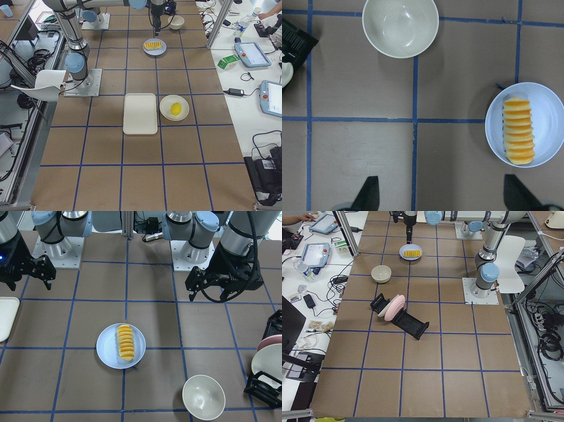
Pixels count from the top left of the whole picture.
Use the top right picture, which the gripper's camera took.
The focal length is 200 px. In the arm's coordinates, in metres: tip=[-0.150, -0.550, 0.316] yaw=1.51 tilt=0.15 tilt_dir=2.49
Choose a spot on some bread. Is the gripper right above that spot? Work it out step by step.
Bread: pixel (519, 130)
Going straight down, the gripper lands at: (419, 131)
Gap right in the image ≈ 0.218 m
Gap up in the image ≈ 0.002 m
Image right, in the arm's axes = (cos(yaw), sin(yaw)) = (cos(1.51), sin(1.51)) = (0.061, 0.998)
Image up, in the arm's axes = (-sin(yaw), cos(yaw)) = (-0.998, 0.061)
Move = gap right * image right + gap up * image up = 0.218 * (0.061, 0.998) + 0.002 * (-0.998, 0.061) = (0.011, 0.218) m
Goal = tip + move = (-0.150, -0.550) + (0.011, 0.218) = (-0.139, -0.332) m
Distance to move = sqrt(0.011^2 + 0.218^2) = 0.218 m
Lined up (within 0.02 m)? 0.218 >= 0.02, so no
